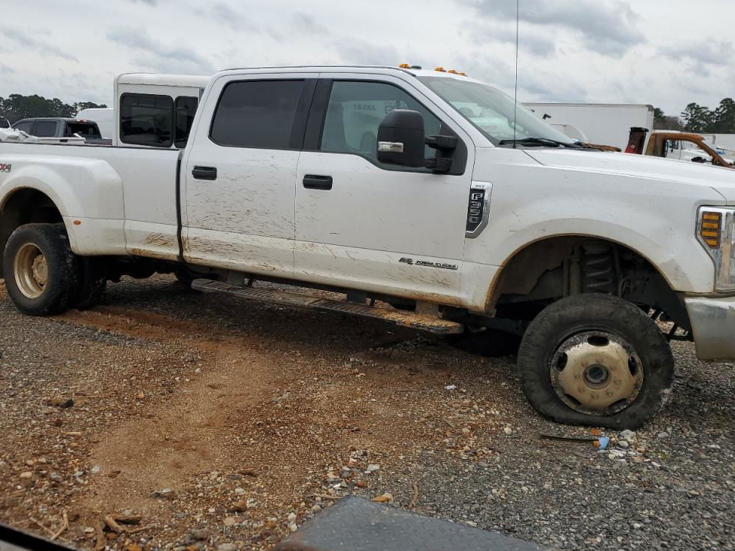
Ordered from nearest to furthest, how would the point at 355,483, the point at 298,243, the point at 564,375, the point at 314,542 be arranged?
the point at 314,542 → the point at 355,483 → the point at 564,375 → the point at 298,243

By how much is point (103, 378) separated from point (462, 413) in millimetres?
2308

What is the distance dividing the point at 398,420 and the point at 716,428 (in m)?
1.83

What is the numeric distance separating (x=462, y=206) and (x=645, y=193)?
105cm

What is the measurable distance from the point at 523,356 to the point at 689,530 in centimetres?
147

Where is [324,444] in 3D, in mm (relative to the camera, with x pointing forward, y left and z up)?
(4154, 225, -889)

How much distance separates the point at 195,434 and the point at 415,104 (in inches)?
98.3

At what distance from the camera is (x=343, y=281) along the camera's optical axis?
5320 mm

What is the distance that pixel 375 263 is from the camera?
514 centimetres

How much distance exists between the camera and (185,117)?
6.69 meters

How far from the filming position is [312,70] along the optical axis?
5566mm

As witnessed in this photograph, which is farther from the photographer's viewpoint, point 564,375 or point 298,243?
point 298,243

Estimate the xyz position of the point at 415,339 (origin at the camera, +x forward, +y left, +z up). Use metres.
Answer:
(6.32, -0.38, -0.51)

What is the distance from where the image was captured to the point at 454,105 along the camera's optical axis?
5.05 metres

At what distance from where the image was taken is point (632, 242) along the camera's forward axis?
4.32 meters

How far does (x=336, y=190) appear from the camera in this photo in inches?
205

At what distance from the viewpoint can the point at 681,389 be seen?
5323mm

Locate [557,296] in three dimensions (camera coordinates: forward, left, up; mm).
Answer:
(4989, -1192, -132)

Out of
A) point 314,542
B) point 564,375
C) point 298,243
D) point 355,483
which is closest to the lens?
point 314,542

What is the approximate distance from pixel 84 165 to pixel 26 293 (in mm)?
1338

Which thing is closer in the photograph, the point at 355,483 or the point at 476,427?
the point at 355,483

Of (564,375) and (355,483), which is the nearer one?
(355,483)

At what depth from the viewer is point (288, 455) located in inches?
157
